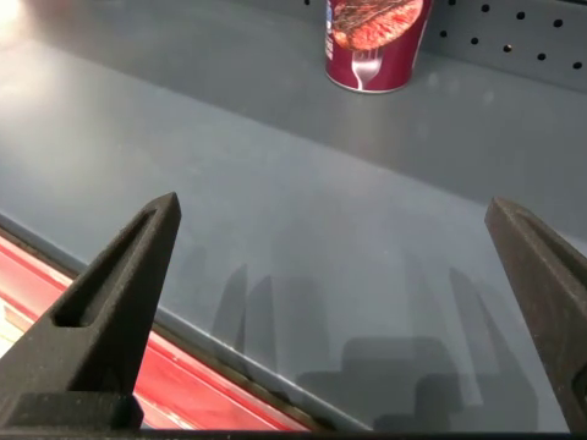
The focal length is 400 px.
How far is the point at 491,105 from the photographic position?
292mm

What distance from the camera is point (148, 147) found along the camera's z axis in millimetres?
254

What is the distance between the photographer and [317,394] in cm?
16.5

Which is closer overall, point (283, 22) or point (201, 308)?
point (201, 308)

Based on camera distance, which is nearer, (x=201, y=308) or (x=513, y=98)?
(x=201, y=308)

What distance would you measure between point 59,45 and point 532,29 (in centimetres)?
37.4

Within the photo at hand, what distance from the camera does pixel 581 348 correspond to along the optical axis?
7.8 centimetres

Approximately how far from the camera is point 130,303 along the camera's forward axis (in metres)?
0.09

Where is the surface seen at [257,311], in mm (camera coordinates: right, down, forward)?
(-17, 42, 187)

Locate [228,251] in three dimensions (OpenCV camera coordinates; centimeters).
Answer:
(-3.4, 1.6, 20.8)

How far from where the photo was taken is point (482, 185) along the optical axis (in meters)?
0.24

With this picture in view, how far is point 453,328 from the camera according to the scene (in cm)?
18.4

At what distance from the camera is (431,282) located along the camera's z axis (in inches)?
7.83

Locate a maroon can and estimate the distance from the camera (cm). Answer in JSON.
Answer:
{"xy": [373, 43], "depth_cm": 26.5}

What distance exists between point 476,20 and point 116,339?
0.34m

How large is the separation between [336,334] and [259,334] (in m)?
0.04

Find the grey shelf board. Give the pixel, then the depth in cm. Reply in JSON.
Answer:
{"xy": [285, 182], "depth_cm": 24.0}

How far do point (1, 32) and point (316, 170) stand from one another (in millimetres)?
310

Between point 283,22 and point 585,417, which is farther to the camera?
point 283,22
